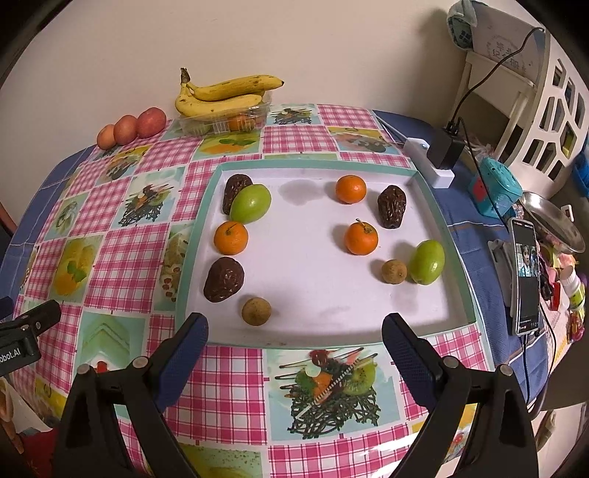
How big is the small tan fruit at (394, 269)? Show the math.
True size ≈ 2.4 cm
Edge pixels: (394, 259), (394, 284)
Apparent size = 284 - 259 = 25 px
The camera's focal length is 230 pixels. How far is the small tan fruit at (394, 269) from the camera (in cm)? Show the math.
Distance = focal length · true size / apparent size = 230 · 2.4 / 25 = 22.1 cm
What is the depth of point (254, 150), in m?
0.337
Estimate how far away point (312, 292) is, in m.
0.217
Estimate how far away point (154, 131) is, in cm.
39.9
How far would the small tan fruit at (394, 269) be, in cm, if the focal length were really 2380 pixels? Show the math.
Distance = focal length · true size / apparent size = 2380 · 2.4 / 25 = 228.5 cm
